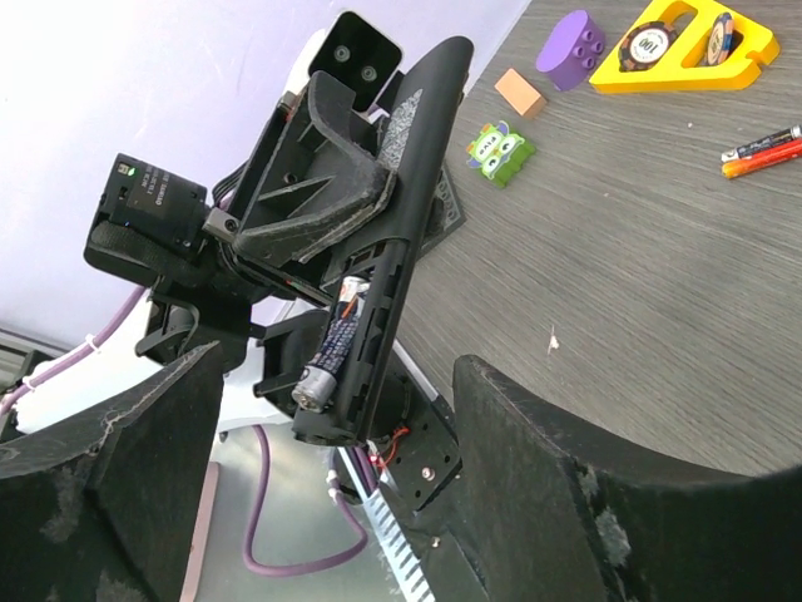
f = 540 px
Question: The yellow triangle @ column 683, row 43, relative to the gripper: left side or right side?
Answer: right

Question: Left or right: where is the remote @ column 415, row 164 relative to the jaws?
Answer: right

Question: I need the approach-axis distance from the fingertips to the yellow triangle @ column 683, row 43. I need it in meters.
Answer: 0.332

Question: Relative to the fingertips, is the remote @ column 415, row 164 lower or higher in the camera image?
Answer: higher

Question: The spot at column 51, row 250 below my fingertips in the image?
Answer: no

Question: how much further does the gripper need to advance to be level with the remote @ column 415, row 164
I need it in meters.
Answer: 0.064

